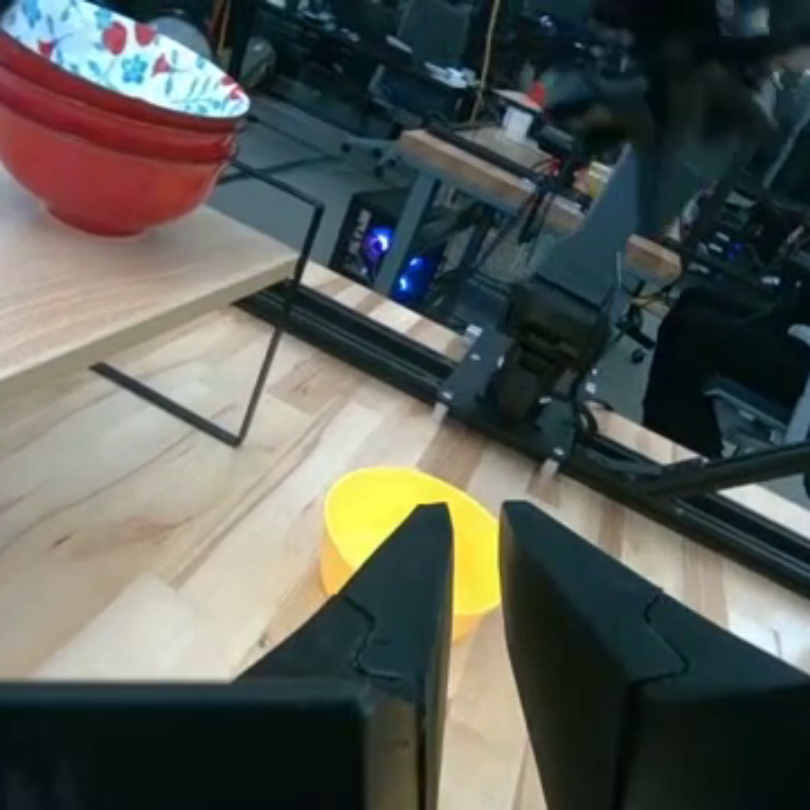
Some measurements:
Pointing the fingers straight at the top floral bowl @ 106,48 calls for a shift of 16.9 cm to the left and 10.4 cm up.
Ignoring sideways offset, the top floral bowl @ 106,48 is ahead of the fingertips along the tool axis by 31.5 cm.
